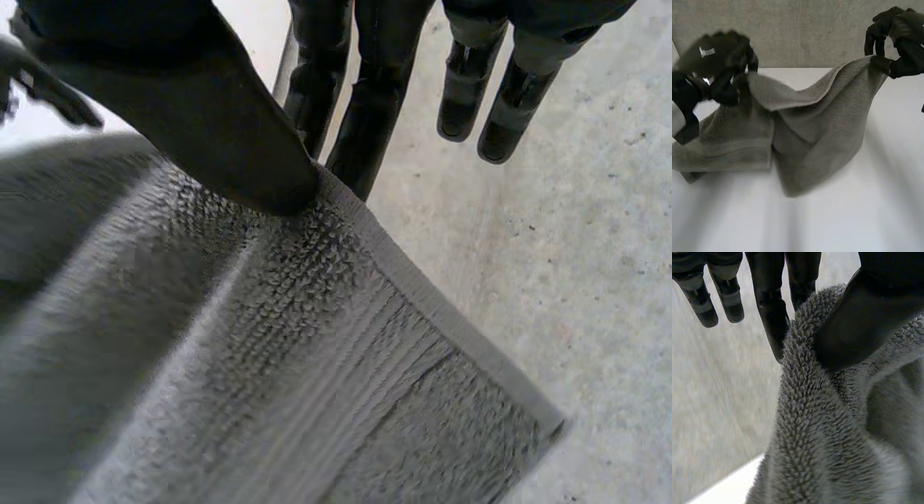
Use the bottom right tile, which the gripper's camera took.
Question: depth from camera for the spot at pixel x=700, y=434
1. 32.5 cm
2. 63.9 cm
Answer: 2

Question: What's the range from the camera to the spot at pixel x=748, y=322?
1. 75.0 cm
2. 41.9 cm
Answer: 1

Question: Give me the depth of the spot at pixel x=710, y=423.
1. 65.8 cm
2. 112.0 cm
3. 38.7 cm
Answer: 1

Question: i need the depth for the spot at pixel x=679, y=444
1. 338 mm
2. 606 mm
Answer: 2

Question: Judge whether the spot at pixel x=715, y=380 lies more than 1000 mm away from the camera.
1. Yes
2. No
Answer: 2

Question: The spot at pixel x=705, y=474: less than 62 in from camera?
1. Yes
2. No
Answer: 1

